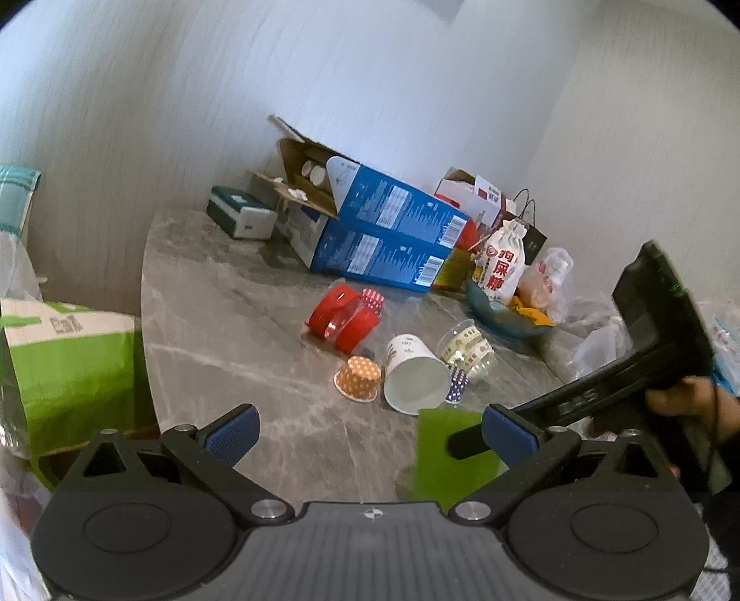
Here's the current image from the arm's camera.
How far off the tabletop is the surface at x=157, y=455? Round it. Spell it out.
Five inches.
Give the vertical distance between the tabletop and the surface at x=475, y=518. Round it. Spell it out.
Seven inches.
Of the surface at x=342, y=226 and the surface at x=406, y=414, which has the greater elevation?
The surface at x=342, y=226.
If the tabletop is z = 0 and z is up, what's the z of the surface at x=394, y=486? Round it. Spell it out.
Zero inches.
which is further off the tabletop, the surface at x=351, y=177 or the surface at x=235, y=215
The surface at x=351, y=177.
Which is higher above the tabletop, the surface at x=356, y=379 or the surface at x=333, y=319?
The surface at x=333, y=319.
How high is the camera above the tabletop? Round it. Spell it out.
Eight inches.
